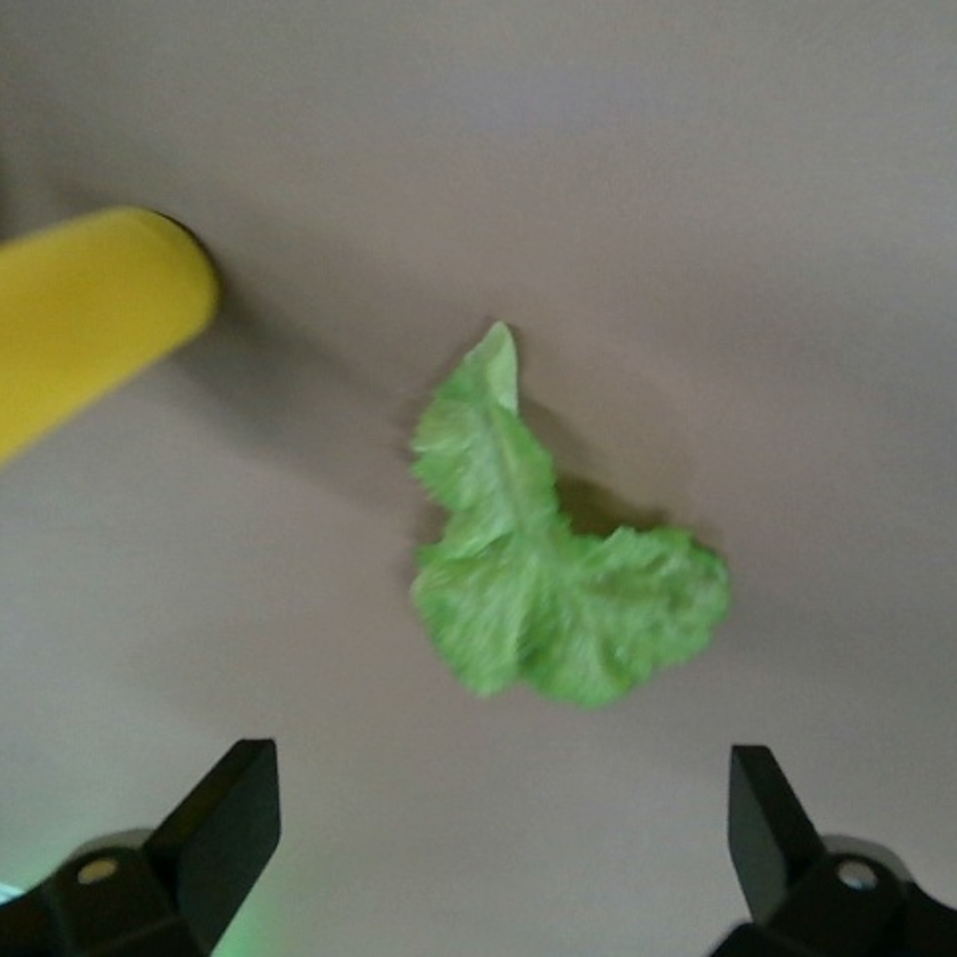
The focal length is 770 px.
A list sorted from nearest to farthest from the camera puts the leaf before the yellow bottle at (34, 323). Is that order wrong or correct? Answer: wrong
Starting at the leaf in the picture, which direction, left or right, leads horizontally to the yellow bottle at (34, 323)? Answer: left
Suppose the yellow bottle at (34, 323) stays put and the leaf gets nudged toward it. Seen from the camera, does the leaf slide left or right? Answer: left
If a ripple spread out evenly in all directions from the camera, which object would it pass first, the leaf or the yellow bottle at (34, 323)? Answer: the yellow bottle
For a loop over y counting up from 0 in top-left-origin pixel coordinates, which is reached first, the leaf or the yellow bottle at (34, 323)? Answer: the yellow bottle
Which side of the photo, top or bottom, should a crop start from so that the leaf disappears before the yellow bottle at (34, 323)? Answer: bottom
